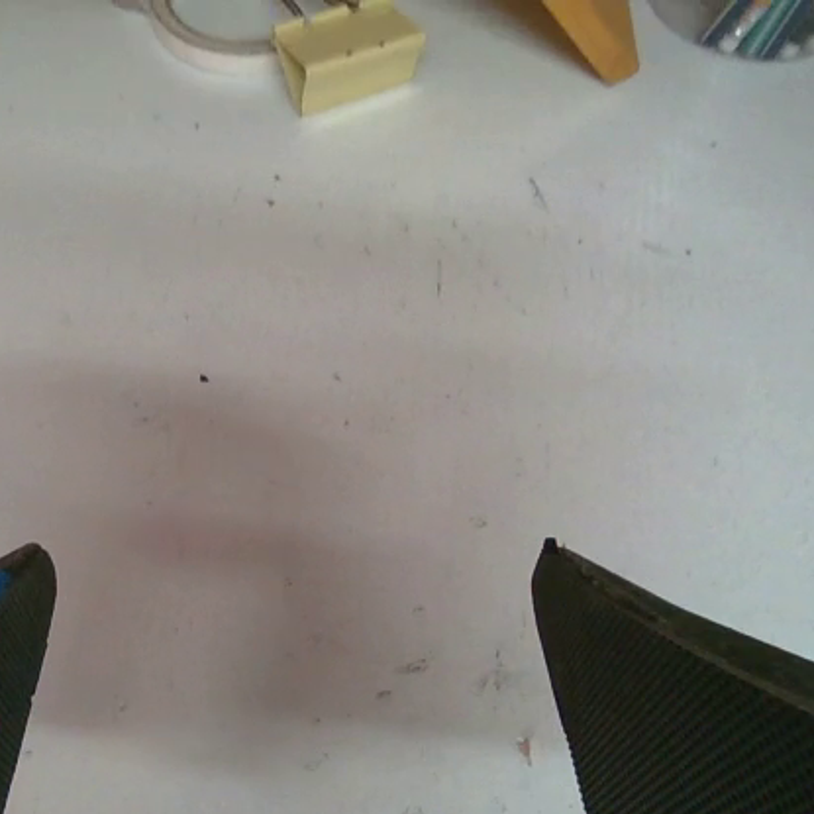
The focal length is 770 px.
Give me the side offset to the yellow block seen at (350,48), measured from the fingertips. Answer in a sentence. Answer: In the left-right direction, the yellow block seen at (350,48) is displaced from the claw by 21 millimetres to the right.
Would the gripper still be short of the yellow block seen at (350,48) after advancing 150 millimetres in the direction it points? Answer: Yes
